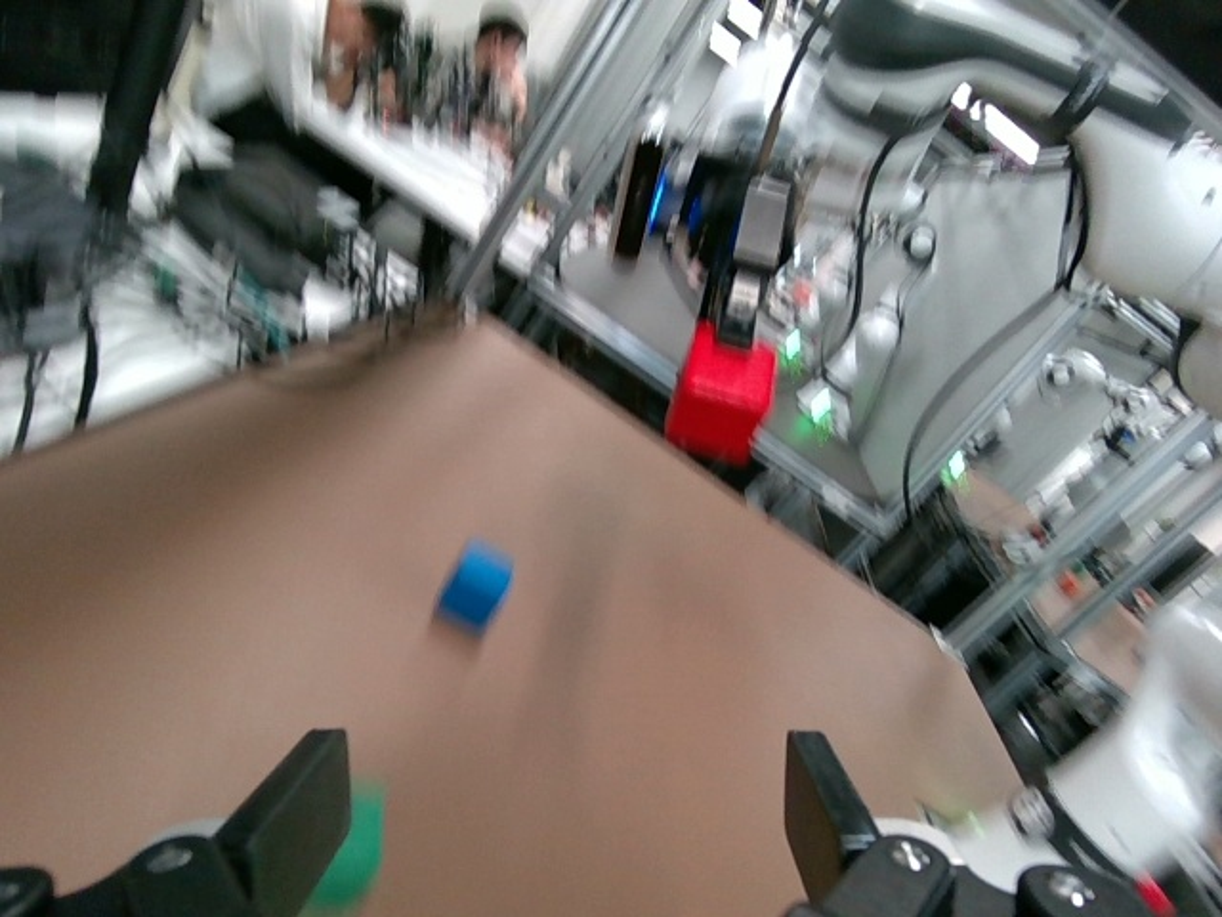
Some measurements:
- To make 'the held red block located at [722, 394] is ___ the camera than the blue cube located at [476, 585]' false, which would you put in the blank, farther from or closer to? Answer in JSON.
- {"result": "farther from"}
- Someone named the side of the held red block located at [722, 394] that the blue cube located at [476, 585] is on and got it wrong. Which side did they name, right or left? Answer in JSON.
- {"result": "right"}
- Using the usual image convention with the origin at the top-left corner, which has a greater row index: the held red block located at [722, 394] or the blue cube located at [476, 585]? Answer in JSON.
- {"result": "the blue cube"}
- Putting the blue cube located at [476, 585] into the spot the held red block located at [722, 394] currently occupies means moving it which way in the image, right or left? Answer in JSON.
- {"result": "right"}
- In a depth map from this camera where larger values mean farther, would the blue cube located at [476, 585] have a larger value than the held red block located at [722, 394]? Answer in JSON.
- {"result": "yes"}
